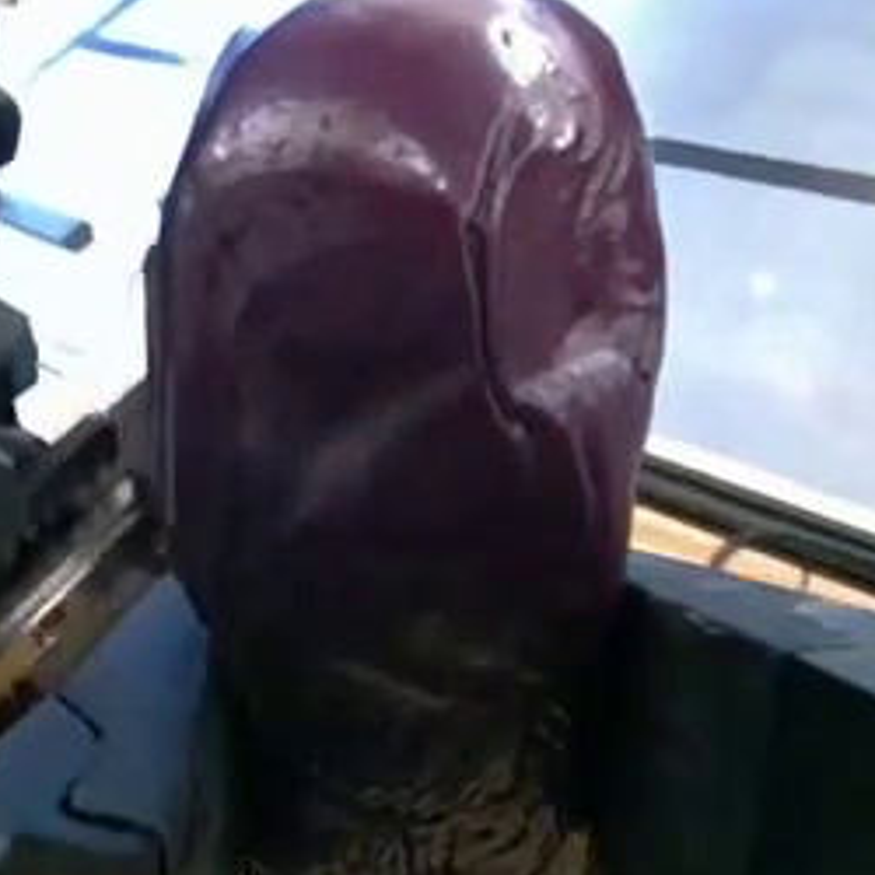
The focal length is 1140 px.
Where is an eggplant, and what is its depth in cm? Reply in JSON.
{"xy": [421, 365], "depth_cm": 7.4}
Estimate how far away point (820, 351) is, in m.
1.73
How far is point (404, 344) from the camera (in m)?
0.07
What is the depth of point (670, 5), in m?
2.53
